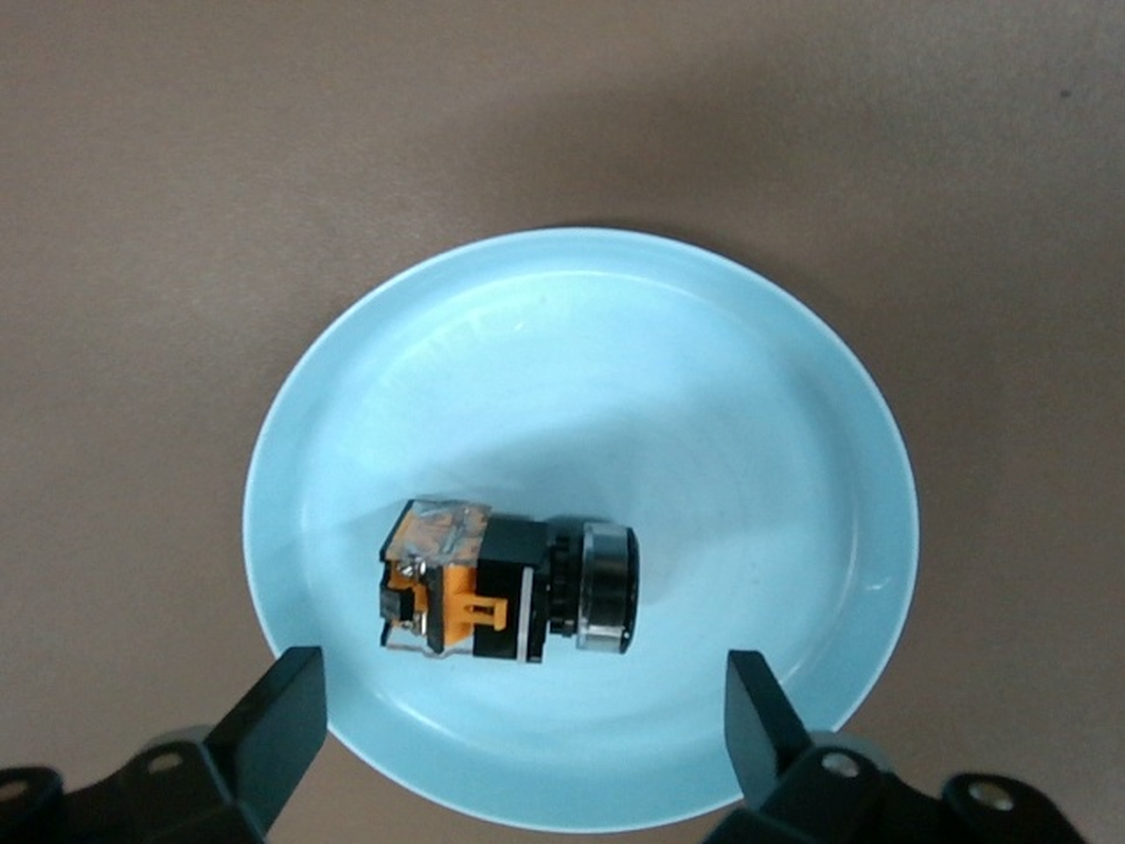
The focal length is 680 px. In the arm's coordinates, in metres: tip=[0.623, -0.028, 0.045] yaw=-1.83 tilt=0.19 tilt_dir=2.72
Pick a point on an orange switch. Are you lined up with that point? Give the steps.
Orange switch: at (510, 588)
Going straight down, the gripper lands at: (528, 661)
Error right in the picture ≈ -0.004 m
Error up in the picture ≈ 0.021 m
Picture right, in the arm's axes = (cos(yaw), sin(yaw)) = (cos(-1.83), sin(-1.83)) = (-0.256, -0.967)
Picture up, in the arm's axes = (-sin(yaw), cos(yaw)) = (0.967, -0.256)
Move = error right * picture right + error up * picture up = -0.004 * (-0.256, -0.967) + 0.021 * (0.967, -0.256) = (0.021, -0.002) m
Goal = tip + move = (0.623, -0.028) + (0.021, -0.002) = (0.644, -0.030) m
Distance to move = sqrt(0.021^2 + (-0.002)^2) = 0.021 m
Lined up (within 0.02 m)? 0.021 >= 0.02, so no
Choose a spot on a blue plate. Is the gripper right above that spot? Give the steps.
Blue plate: at (774, 440)
Going straight down, the gripper lands at: (528, 661)
Error right in the picture ≈ 0.066 m
Error up in the picture ≈ 0.050 m
Picture right, in the arm's axes = (cos(yaw), sin(yaw)) = (cos(-1.83), sin(-1.83)) = (-0.256, -0.967)
Picture up, in the arm's axes = (-sin(yaw), cos(yaw)) = (0.967, -0.256)
Move = error right * picture right + error up * picture up = 0.066 * (-0.256, -0.967) + 0.050 * (0.967, -0.256) = (0.031, -0.077) m
Goal = tip + move = (0.623, -0.028) + (0.031, -0.077) = (0.654, -0.105) m
Distance to move = sqrt(0.031^2 + (-0.077)^2) = 0.083 m
Lined up (within 0.02 m)? 0.083 >= 0.02, so no
